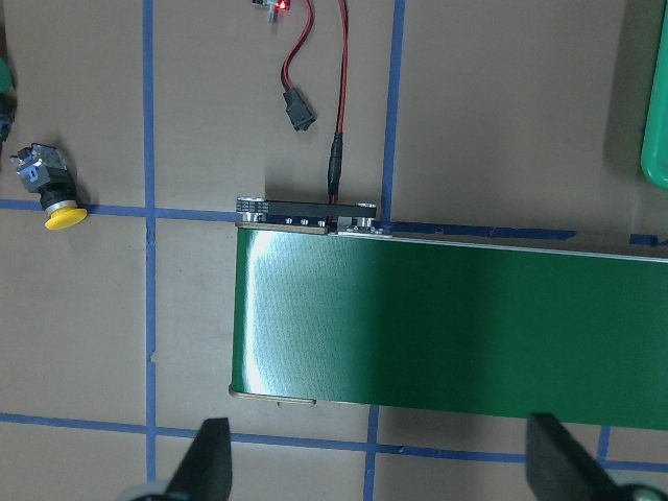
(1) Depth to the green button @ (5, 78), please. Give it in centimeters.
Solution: 47.0 centimetres
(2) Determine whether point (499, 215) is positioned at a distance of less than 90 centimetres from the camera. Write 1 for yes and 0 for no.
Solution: 1
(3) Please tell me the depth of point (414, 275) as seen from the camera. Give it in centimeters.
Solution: 41.4 centimetres
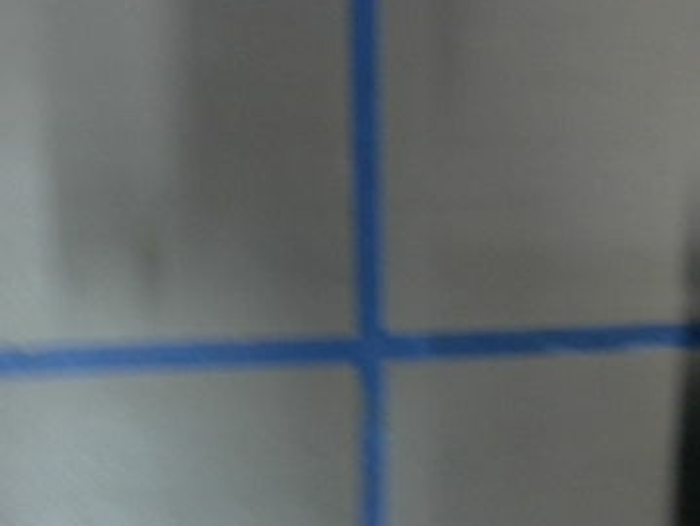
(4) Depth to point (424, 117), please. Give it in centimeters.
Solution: 31.5 centimetres
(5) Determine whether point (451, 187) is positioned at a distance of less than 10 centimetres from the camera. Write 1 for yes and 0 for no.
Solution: 0
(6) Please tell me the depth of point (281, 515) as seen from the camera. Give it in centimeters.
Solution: 32.5 centimetres
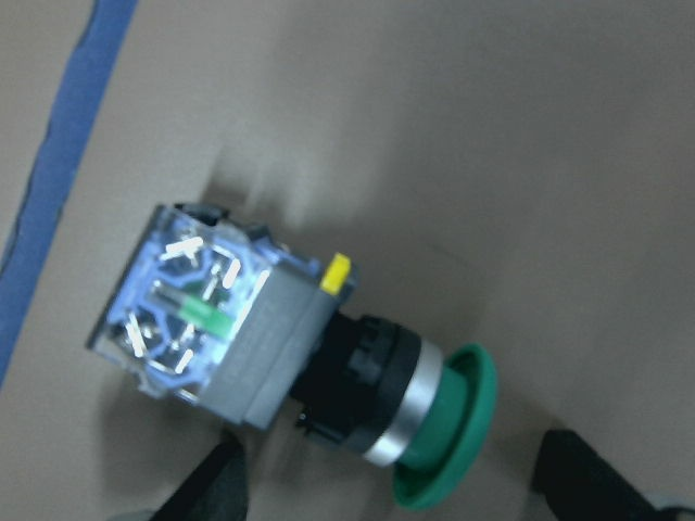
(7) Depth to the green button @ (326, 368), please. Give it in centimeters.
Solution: 10.1 centimetres
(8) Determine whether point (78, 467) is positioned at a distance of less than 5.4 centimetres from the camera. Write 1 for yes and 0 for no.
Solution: 0
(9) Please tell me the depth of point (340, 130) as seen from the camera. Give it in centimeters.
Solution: 12.2 centimetres
